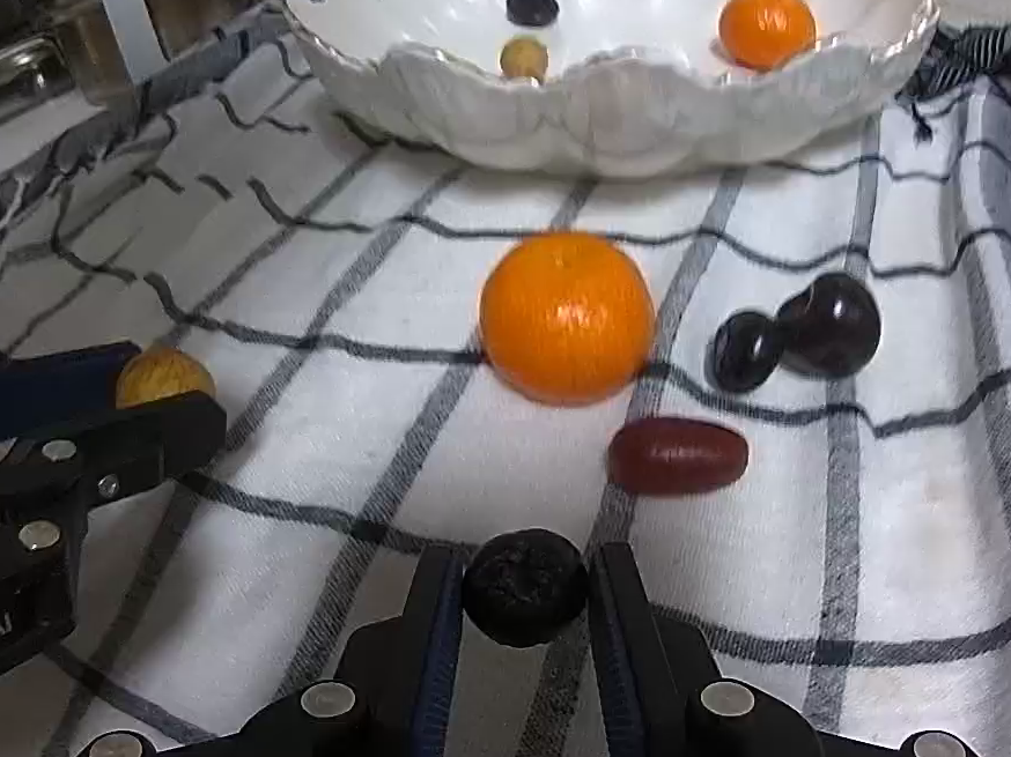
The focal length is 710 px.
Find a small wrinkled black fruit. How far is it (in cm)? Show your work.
Location: (523, 586)
Opposite edges: (525, 529), (525, 647)
Span in pixels = 647 - 529 = 118 px
Real span ≈ 2.0 cm
Depth = focal length × real span / span in pixels = 710 × 2.0 / 118 = 12.0 cm
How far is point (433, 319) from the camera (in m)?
0.215
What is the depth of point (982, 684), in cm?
11.6
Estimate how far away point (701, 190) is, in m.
0.245
